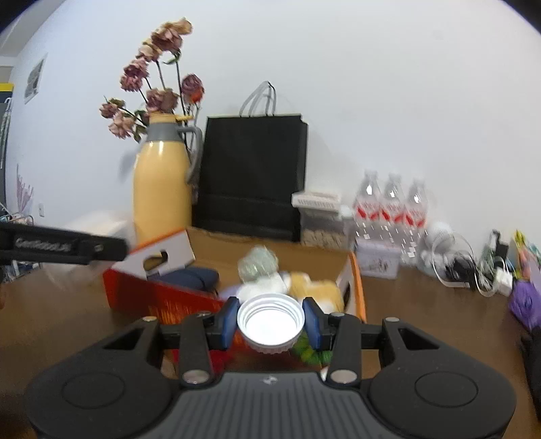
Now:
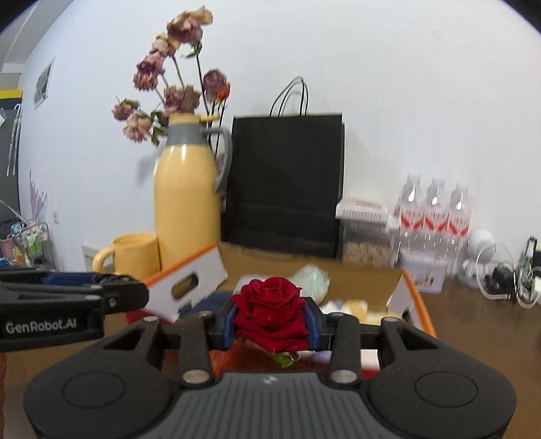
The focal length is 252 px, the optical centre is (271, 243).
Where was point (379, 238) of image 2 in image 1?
[333, 226]
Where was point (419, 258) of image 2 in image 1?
[373, 245]
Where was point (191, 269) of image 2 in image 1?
[161, 247]
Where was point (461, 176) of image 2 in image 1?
[419, 172]
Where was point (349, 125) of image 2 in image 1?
[312, 125]
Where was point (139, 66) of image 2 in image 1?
[126, 69]
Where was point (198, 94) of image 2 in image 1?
[177, 96]
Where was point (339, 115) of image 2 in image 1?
[299, 116]
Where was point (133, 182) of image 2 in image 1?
[116, 176]
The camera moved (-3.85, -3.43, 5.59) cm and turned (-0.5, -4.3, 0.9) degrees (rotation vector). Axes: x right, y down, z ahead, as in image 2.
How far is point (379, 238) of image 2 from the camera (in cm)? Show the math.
In image 1: (333, 226)
Lens distortion: too large to triangulate
Depth by eye ≈ 45.9 cm
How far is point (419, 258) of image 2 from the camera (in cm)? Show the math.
In image 1: (373, 245)
Lens distortion: too large to triangulate
Depth by eye ≈ 44.3 cm
